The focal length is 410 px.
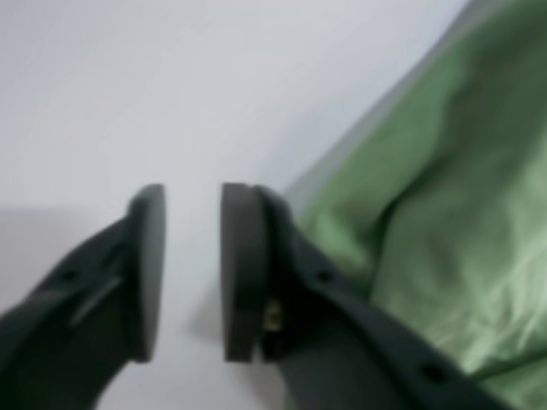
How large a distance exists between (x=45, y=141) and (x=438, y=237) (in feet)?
0.48

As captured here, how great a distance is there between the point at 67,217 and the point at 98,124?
37mm

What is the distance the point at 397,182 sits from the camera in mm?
163

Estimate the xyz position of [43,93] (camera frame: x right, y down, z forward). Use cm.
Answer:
(-8.1, -3.9, 13.7)

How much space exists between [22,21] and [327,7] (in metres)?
0.10

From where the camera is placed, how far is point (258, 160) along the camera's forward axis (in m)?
0.15

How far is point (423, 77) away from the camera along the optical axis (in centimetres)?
15.7

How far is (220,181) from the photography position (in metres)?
0.15

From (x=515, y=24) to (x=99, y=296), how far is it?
155 mm

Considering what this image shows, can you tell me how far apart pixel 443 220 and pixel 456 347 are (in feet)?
0.18

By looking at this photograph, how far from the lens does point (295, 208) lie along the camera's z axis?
16.2 cm

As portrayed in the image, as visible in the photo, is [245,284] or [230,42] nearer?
[245,284]

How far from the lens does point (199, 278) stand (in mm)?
163

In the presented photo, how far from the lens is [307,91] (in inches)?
5.99

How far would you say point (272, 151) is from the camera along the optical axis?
0.15 metres

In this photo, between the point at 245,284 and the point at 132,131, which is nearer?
the point at 245,284

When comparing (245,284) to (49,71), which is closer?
(245,284)

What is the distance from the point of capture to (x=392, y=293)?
0.530ft

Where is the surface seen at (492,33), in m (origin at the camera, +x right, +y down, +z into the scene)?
(0.071, -0.056, 0.155)

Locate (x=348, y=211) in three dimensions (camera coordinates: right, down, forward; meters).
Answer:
(0.027, 0.003, 0.163)

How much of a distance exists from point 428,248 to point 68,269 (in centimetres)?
12.6
